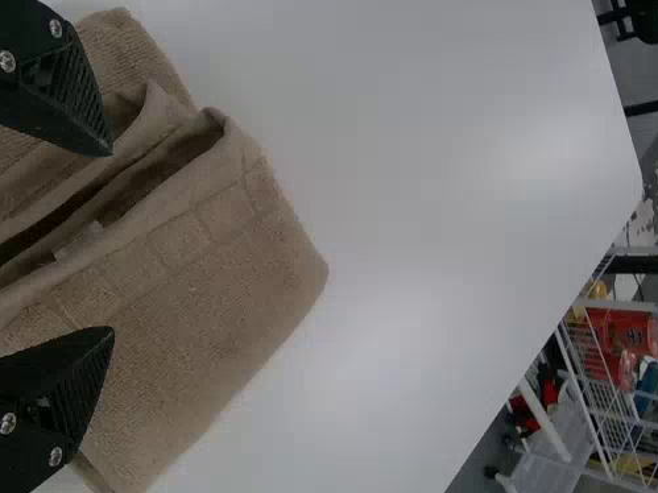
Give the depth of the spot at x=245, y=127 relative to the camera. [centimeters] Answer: The camera is 35.9 cm from the spot at x=245, y=127.
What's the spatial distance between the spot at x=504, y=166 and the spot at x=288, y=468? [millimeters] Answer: That's roughly 373 mm.
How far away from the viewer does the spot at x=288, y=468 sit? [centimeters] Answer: 37.1 cm.
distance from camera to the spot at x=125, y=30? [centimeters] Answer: Maybe 29.0 cm.
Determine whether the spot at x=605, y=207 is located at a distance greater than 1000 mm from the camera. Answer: no
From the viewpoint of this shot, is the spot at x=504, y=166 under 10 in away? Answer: no
